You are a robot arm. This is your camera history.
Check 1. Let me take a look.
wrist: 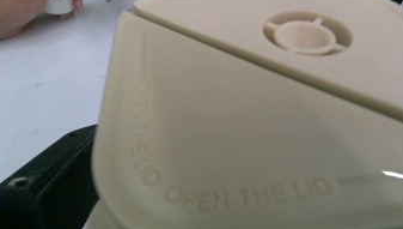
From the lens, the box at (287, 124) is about 0.031m away.
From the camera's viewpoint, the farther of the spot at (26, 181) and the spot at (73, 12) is the spot at (73, 12).
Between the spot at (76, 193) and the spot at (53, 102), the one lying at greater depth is the spot at (53, 102).
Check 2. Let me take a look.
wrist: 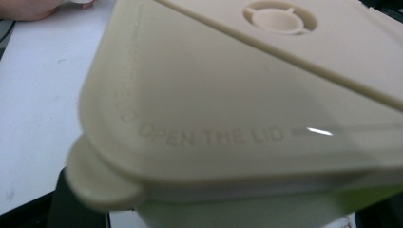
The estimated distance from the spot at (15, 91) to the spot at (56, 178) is 0.112m.
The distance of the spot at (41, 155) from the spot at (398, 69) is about 0.200m.
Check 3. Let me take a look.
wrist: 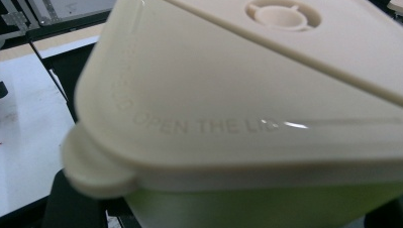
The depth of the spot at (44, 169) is 0.308m.
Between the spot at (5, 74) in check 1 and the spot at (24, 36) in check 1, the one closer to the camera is the spot at (5, 74) in check 1.
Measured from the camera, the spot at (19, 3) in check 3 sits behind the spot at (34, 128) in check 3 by 1.031m.
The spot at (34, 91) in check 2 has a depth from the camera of 0.197m.
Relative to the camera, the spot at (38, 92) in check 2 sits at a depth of 0.196m.
